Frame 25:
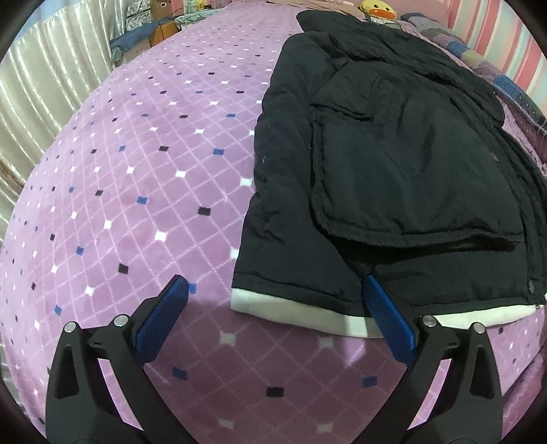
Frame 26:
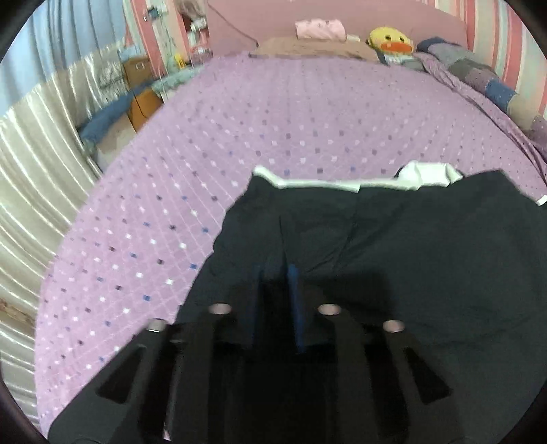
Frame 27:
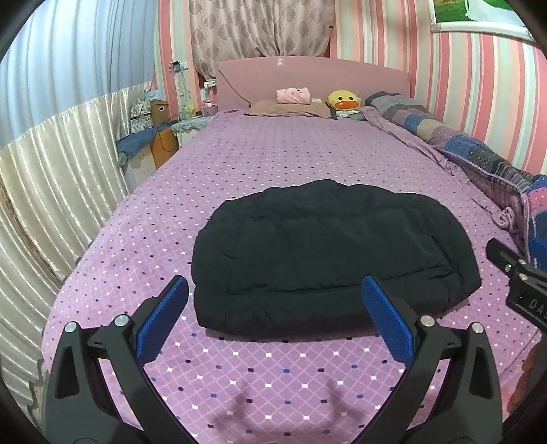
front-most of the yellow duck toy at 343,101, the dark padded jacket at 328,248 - the dark padded jacket
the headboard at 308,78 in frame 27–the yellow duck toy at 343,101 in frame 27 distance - 40 cm
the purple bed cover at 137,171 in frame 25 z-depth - 14 cm
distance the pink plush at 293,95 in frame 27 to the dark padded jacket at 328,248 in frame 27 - 169 cm
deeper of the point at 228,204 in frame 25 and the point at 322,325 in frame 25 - the point at 228,204 in frame 25
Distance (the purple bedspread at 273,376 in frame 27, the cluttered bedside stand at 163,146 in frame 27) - 204 cm
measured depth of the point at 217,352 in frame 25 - 9 cm
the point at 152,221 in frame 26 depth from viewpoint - 27 cm
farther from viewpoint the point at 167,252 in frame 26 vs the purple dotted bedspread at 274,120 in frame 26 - the purple dotted bedspread at 274,120 in frame 26
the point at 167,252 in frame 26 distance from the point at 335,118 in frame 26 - 40 cm
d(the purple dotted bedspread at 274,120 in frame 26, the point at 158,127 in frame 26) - 33 cm
